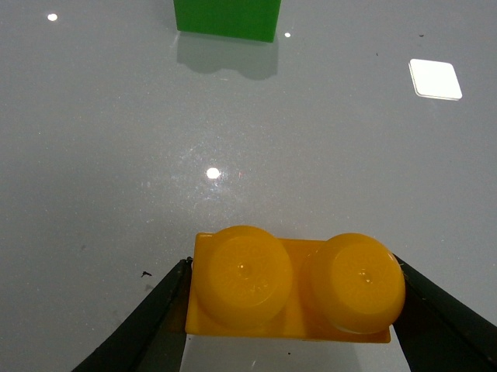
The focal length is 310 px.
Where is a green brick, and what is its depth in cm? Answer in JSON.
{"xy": [227, 17], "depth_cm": 18.6}
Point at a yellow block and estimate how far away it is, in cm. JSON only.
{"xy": [294, 286], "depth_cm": 8.7}
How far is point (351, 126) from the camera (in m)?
0.181
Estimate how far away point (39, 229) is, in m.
0.138
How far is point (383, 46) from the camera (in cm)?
21.7
